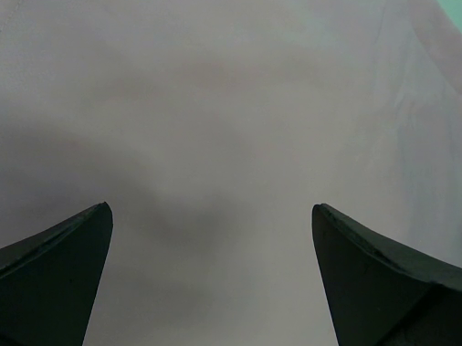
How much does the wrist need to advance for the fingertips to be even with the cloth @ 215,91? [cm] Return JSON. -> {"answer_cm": 8.0}
